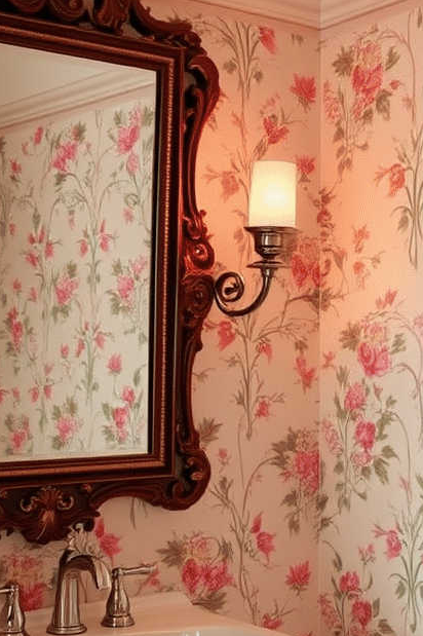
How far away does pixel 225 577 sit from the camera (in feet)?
7.25

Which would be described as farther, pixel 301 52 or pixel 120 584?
pixel 301 52

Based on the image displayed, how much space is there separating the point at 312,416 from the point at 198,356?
0.32 metres

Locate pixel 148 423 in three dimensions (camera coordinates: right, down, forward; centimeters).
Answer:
(-11, 19, 209)

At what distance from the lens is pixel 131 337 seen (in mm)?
2083

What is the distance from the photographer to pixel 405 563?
216 cm

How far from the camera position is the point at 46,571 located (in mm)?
2000

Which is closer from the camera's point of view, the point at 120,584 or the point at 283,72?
the point at 120,584

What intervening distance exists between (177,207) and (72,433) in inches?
17.4

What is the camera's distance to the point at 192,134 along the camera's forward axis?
216 centimetres

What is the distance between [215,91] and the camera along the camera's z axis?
2.19 meters

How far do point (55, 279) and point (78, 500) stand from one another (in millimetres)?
375

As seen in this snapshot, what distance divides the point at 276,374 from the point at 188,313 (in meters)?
0.26

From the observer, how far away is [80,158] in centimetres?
205

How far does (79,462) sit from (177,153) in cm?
57

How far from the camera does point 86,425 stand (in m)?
2.03

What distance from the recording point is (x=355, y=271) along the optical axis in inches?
90.9

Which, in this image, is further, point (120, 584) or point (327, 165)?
point (327, 165)

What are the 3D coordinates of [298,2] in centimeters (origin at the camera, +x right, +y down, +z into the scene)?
(17, -60, 235)

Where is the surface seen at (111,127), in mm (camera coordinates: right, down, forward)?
(-170, -321, 2077)

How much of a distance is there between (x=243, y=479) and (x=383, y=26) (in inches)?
35.2
